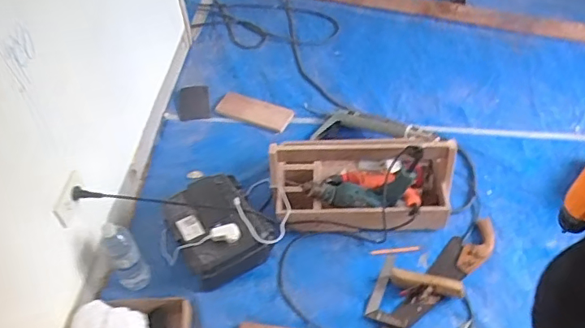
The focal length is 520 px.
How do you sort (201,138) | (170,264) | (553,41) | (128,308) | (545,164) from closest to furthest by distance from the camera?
(128,308), (170,264), (545,164), (201,138), (553,41)

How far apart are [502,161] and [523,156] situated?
70mm

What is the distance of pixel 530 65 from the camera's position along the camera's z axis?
1.866m

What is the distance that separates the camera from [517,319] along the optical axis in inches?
49.88

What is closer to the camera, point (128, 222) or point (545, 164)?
point (128, 222)

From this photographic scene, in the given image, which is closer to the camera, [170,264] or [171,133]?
[170,264]

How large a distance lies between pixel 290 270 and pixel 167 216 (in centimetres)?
36.2

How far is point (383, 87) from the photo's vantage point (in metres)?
1.788

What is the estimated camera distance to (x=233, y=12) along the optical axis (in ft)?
6.968

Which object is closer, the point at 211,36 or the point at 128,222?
the point at 128,222

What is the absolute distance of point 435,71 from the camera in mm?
1853

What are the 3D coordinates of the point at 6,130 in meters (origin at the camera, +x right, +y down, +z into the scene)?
(-0.809, -0.095, 1.475)

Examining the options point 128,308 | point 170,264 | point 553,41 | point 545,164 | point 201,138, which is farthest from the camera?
point 553,41

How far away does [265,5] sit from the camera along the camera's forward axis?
7.076 feet

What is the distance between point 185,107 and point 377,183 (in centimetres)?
74.3

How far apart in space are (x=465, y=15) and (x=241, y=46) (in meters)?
0.896

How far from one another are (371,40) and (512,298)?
108.2 centimetres

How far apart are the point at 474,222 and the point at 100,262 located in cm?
103.2

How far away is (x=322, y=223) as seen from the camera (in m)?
1.427

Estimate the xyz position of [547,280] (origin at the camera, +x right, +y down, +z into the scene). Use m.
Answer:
(0.387, 0.177, 0.791)

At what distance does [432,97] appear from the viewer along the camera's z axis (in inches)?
70.37

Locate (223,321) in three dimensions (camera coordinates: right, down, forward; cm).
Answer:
(-17.1, 39.1, 129.4)

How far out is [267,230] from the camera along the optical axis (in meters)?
1.355
